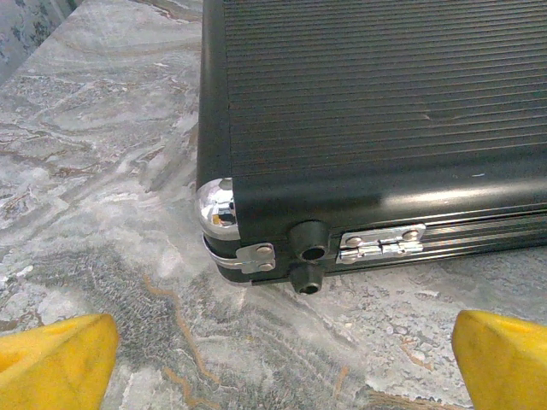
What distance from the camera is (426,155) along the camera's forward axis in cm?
11.5

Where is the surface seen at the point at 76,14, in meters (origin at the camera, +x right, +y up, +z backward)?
(-0.205, 0.195, -0.338)

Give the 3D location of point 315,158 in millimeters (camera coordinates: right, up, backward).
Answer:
(13, 16, -116)

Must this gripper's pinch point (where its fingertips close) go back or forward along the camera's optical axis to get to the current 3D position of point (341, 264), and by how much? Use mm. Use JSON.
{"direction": "forward", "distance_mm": 45}

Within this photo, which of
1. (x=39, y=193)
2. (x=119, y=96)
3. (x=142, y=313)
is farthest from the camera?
(x=119, y=96)

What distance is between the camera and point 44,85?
0.264 metres

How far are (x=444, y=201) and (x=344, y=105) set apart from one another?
0.170 feet

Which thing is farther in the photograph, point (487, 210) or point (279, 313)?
point (279, 313)

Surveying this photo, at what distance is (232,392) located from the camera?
0.132m

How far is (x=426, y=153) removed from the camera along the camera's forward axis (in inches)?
4.56

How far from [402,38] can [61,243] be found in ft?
0.664

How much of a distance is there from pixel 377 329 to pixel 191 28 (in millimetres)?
301

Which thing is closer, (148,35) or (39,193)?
(39,193)

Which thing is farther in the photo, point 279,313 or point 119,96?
point 119,96

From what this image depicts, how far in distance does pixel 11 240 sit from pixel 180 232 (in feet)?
0.305

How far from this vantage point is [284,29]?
16.7cm

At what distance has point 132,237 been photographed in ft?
0.580

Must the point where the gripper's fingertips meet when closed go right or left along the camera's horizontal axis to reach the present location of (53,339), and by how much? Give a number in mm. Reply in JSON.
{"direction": "left", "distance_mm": 51}

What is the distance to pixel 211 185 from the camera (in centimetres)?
11.4

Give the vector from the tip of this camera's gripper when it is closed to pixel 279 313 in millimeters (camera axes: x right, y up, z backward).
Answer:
(0, -14, -57)

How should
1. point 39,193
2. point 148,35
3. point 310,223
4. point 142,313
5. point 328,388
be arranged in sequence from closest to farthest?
1. point 310,223
2. point 328,388
3. point 142,313
4. point 39,193
5. point 148,35

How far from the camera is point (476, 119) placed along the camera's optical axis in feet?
0.409

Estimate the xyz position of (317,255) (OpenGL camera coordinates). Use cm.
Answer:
(1.4, -1.8, -11.8)

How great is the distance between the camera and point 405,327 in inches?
5.69

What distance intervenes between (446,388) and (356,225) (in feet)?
0.252

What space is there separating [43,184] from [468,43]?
24.5cm

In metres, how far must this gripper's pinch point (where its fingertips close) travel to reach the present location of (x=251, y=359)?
0.056
